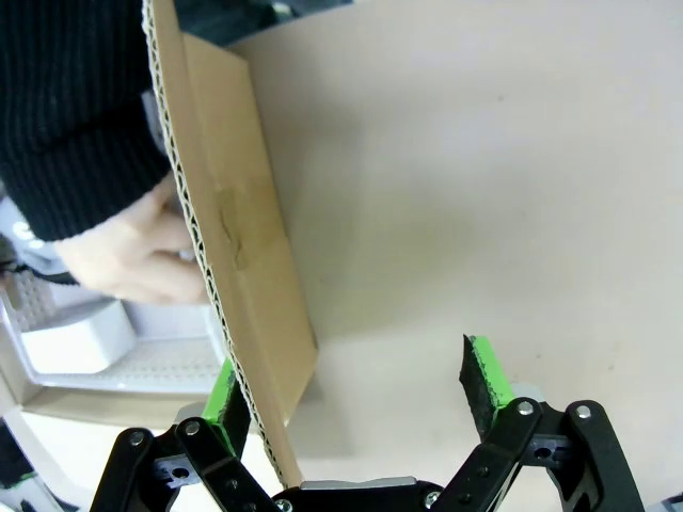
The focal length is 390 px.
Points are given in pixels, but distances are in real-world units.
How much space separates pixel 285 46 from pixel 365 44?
6.0cm

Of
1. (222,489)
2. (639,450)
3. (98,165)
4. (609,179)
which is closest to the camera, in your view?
(222,489)

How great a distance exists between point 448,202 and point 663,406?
31.1cm

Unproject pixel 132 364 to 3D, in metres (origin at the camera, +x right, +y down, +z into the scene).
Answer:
(-0.192, 0.093, 0.315)

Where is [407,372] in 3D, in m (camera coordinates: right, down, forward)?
(0.055, 0.092, 0.314)

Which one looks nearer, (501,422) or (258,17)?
(501,422)

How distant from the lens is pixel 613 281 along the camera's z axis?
25.9 centimetres

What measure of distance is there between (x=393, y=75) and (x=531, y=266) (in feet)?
0.57

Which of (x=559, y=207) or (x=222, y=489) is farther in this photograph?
(x=559, y=207)

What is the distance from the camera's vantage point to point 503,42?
229 millimetres

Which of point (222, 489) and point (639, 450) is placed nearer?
point (222, 489)

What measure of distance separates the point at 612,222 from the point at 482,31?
0.17 meters

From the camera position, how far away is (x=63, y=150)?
0.492ft

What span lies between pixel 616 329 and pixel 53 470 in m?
0.88

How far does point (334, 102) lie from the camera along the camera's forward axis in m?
0.27

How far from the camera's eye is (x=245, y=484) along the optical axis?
0.07 m

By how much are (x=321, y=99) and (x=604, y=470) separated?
0.888 feet

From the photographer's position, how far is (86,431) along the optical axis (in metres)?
0.28

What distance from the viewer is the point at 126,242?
0.19 metres

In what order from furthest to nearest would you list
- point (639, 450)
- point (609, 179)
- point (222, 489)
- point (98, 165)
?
point (639, 450) → point (609, 179) → point (98, 165) → point (222, 489)

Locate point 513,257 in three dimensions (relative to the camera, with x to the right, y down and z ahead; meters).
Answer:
(0.128, -0.004, 0.271)

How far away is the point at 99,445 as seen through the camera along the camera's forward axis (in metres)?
0.28

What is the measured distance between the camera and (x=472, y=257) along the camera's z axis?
0.28m
